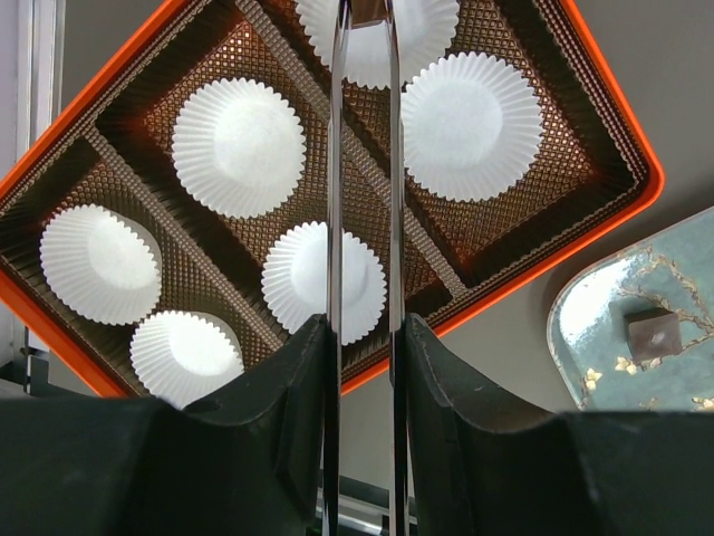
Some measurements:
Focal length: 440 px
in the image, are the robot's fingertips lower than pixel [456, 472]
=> no
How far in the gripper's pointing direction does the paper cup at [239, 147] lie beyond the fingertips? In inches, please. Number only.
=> 5.2
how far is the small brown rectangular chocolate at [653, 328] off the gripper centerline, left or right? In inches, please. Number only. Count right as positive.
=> +6.7
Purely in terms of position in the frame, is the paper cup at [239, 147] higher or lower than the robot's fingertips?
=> higher
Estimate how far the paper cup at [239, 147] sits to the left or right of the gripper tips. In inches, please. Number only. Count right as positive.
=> -2.9
